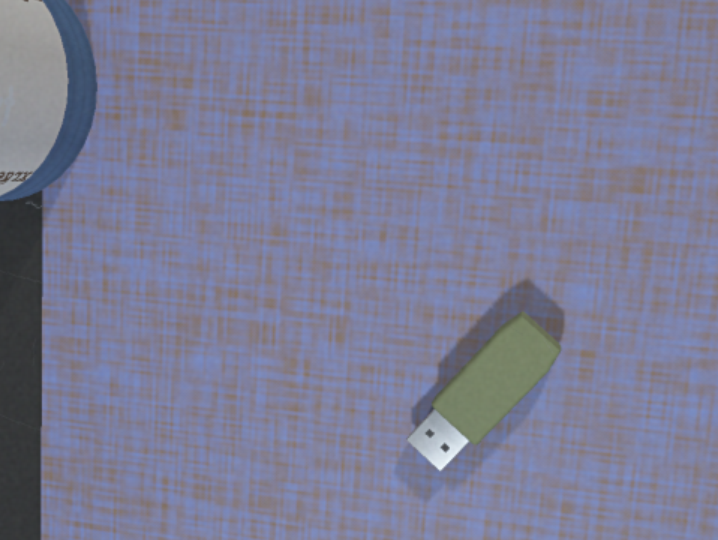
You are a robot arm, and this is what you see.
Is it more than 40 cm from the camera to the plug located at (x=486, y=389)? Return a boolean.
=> False
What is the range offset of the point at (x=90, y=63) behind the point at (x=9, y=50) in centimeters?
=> 3.5
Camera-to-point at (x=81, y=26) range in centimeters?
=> 24.9
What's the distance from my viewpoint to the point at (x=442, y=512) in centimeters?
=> 24.1
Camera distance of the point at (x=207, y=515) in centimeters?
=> 25.6
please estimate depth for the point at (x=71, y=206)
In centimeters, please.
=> 25.6
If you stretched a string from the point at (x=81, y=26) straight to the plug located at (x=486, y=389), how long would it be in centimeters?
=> 14.3
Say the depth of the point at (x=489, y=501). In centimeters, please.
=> 23.8
